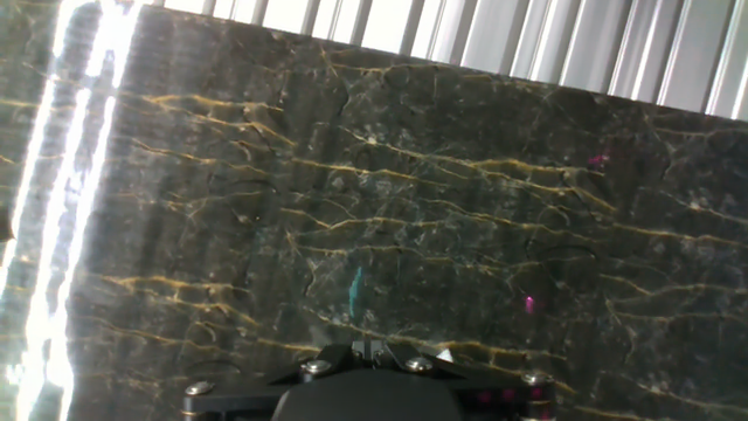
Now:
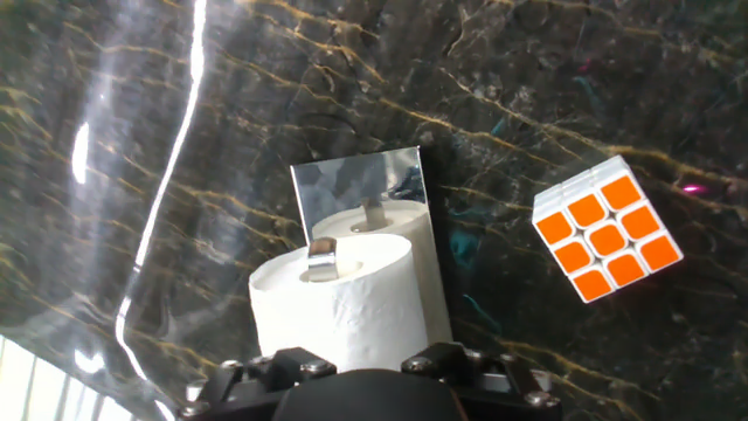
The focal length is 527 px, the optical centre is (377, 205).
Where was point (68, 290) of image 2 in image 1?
out of view
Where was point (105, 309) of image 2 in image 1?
out of view
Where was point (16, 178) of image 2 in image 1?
out of view
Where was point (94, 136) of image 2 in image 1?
out of view
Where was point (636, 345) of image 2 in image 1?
out of view
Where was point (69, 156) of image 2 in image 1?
out of view
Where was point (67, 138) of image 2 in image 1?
out of view
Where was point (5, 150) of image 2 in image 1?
out of view
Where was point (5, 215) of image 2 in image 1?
out of view
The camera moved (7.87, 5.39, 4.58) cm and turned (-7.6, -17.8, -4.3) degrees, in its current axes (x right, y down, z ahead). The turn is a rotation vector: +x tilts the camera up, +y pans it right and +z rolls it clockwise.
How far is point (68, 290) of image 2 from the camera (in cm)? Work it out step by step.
Match in image 1: out of view, so can't triangulate
Estimated depth ≈ 51.4 cm
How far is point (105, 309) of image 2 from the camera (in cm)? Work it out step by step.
Match in image 1: out of view, so can't triangulate
Estimated depth ≈ 50.0 cm
